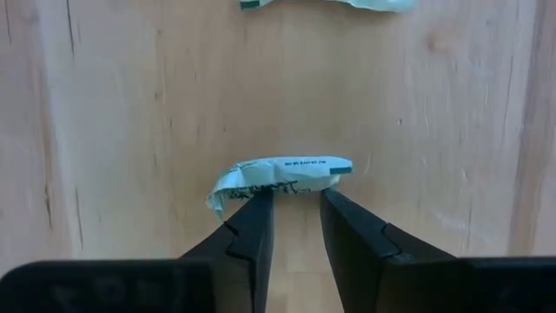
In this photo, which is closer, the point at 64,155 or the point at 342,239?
the point at 342,239

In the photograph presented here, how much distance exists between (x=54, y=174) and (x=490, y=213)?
169 mm

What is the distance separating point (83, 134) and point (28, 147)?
0.024 meters

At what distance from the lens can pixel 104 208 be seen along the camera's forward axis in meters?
0.112

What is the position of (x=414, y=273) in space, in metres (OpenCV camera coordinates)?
(0.025, 0.021, 0.050)

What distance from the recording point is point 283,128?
10.4 cm

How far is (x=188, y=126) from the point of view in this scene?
0.106 meters

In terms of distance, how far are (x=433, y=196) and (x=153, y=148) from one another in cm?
10.7

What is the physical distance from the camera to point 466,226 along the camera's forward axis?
107mm

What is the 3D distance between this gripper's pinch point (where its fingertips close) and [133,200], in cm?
6.6

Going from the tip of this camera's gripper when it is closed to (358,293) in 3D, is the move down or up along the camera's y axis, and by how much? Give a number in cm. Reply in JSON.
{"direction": "down", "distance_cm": 1.7}

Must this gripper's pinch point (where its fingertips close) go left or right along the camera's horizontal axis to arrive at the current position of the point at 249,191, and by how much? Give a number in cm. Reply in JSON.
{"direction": "left", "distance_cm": 2.0}

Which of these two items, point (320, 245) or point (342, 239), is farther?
point (320, 245)

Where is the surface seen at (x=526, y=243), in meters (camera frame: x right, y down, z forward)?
(0.096, 0.034, 0.107)

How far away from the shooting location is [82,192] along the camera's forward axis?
11.1cm

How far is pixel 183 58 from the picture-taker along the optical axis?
0.335ft

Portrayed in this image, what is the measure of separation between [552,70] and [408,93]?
5.0cm

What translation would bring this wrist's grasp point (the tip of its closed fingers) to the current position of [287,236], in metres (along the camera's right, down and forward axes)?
(-0.006, 0.013, 0.001)

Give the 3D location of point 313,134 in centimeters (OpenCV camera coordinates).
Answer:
(1.4, -0.8, 10.4)

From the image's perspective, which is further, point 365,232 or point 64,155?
point 64,155

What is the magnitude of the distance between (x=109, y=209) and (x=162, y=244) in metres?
0.025

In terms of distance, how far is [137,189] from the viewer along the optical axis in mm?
110

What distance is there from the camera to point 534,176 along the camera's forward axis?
10.3 centimetres

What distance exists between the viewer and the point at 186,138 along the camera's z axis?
0.106m
